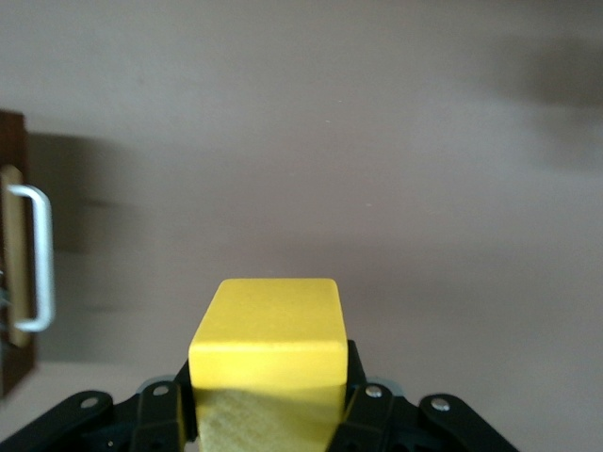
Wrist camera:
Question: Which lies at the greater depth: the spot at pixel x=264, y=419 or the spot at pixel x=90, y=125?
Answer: The spot at pixel x=90, y=125.

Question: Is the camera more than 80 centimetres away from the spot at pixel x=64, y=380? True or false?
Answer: False.

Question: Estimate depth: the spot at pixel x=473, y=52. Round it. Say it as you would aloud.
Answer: Fifty-five centimetres.

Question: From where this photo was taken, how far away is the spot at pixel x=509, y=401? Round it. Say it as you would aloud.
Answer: Sixty-eight centimetres.

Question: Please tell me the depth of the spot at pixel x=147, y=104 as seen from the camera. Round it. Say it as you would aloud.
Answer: Fifty-two centimetres.

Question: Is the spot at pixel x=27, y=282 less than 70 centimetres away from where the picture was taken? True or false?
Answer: True.

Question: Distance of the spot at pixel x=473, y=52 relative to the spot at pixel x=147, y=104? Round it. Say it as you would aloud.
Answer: Forty-nine centimetres.

